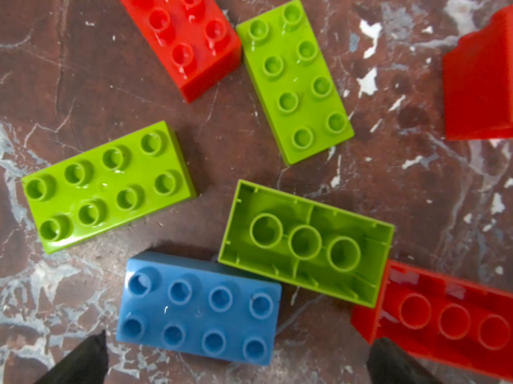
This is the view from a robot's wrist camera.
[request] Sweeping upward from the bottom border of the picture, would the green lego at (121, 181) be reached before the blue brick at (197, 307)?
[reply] no
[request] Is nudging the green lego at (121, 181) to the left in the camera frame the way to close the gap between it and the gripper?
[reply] no
